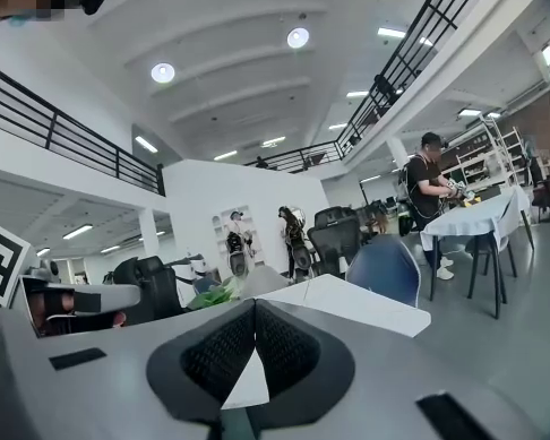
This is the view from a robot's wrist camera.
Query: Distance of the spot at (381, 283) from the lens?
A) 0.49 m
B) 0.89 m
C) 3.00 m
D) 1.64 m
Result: B
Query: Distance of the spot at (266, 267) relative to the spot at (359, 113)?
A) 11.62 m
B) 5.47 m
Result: B
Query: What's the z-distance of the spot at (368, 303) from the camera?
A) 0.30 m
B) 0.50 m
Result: B
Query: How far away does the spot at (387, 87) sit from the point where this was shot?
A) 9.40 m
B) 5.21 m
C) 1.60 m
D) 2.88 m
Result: D
